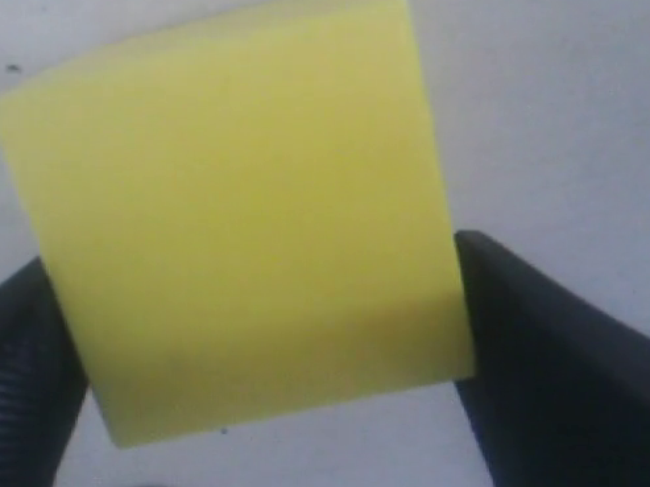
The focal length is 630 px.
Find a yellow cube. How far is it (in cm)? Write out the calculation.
Location: (228, 178)
Opposite edges: (44, 256), (439, 172)
Size in pixels = sqrt((439 - 44)^2 + (256 - 172)^2) = 404 px
True size ≈ 6.3 cm
Depth = focal length * true size / size in pixels = 630 * 6.3 / 404 = 9.8 cm
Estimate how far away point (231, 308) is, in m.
0.100
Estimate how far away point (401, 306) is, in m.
0.103
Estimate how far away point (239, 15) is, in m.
0.129
